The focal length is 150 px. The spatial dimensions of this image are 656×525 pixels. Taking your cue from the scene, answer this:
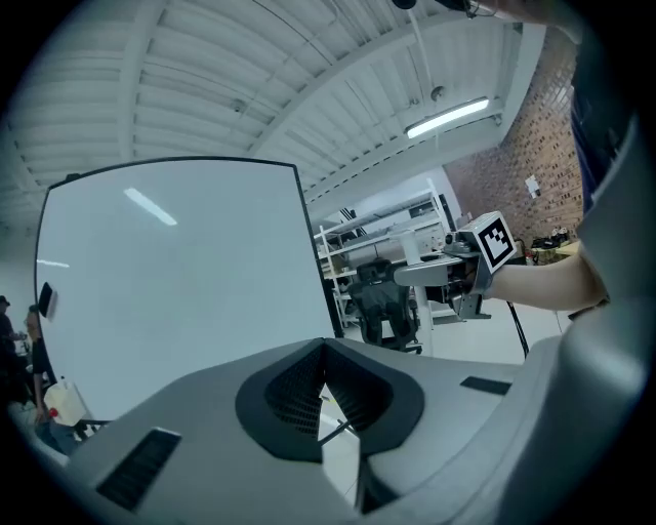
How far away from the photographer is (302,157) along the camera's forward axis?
220.3 centimetres

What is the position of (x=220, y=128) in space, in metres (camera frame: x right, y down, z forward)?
(-1.150, -1.447, 1.248)

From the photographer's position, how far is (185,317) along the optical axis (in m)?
0.355

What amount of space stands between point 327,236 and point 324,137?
6.016 ft

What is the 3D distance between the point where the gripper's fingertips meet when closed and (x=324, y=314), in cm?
55.2

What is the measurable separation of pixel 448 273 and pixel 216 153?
98.57 inches

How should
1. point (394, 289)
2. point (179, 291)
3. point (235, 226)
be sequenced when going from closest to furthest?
1. point (179, 291)
2. point (235, 226)
3. point (394, 289)

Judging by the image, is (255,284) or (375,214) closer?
(255,284)

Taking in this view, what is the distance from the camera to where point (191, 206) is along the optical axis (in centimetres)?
42.1

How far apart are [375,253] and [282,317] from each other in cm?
388.2

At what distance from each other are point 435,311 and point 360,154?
284.5 cm

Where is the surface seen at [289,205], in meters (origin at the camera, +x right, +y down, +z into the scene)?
(-0.145, -0.223, 0.647)

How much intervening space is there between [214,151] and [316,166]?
163.7cm

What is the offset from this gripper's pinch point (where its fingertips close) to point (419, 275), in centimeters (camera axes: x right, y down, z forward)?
(12.4, -2.8, 8.0)

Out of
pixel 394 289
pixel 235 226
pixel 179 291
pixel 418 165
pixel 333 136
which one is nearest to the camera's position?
pixel 179 291

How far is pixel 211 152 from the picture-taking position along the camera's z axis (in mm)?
1511

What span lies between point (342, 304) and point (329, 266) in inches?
30.69

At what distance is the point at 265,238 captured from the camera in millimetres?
558

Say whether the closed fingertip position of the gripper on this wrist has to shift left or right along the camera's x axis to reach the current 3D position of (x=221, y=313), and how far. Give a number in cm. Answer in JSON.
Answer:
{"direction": "left", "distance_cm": 32.6}

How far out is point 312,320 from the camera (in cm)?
59.0

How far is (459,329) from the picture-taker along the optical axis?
4.982ft

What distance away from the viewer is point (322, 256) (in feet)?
9.980

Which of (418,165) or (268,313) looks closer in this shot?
(268,313)

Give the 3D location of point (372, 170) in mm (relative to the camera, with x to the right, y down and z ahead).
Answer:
(1018, -1770, 2858)

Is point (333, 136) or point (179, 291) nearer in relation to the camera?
point (179, 291)

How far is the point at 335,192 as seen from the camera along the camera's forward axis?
11.299 ft

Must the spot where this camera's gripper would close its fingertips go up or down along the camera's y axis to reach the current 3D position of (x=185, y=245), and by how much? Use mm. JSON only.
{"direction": "up", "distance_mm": 89}
